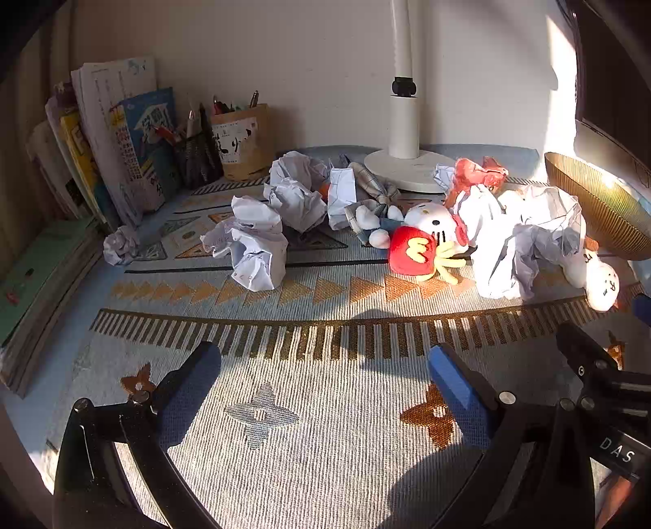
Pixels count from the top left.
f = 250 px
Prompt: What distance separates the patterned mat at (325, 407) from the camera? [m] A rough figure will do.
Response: 0.12 metres.

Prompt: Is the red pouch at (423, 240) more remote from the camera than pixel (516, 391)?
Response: Yes.

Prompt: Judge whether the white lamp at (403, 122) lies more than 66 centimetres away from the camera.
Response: No.

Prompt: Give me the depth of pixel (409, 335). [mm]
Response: 152 millimetres.

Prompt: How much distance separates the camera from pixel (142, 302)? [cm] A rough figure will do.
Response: 20 centimetres.

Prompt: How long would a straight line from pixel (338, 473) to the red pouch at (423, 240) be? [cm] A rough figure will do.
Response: 16 centimetres.

